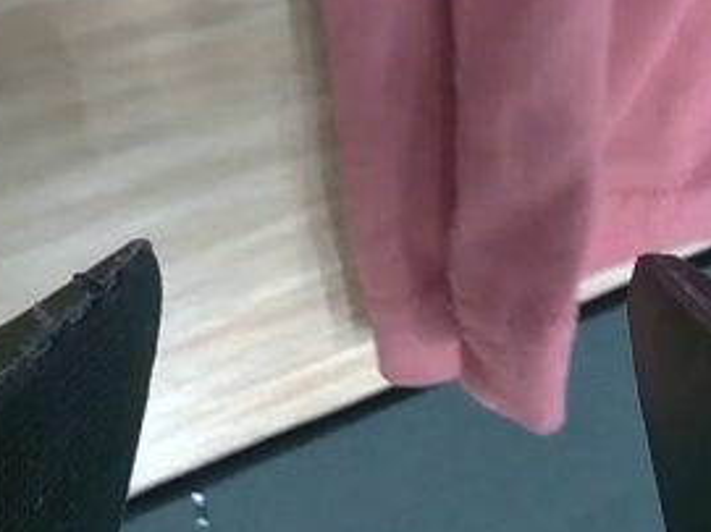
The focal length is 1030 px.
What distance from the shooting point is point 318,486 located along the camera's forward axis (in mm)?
225

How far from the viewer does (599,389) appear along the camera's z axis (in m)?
0.25

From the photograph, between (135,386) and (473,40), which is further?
(473,40)

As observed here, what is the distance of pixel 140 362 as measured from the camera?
14.4 cm

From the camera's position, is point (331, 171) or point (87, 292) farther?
point (331, 171)

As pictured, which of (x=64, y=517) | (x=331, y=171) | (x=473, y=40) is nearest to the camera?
(x=64, y=517)

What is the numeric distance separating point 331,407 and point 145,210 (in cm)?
6.5

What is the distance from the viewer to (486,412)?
0.24 metres

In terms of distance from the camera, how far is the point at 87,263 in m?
0.17

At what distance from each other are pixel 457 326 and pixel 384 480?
56 mm

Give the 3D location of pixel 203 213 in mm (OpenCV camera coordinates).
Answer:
(-26, -9, 180)

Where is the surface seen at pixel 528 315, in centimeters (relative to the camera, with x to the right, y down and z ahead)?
(3.0, 0.8, 17.9)

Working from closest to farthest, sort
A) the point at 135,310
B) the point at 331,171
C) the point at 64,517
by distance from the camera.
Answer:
1. the point at 64,517
2. the point at 135,310
3. the point at 331,171

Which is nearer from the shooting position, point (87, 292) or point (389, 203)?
point (87, 292)

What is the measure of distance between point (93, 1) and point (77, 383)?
0.06 metres

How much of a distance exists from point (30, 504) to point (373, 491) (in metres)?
0.14

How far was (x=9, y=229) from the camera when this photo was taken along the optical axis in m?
0.17

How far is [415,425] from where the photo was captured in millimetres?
230

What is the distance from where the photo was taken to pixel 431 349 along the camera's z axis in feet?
0.66

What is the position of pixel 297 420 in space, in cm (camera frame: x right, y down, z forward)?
(-1.1, 3.1, 21.6)

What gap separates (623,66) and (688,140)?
2.7 centimetres

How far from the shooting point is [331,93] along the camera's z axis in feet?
0.58

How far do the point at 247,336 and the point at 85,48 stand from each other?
0.216 feet
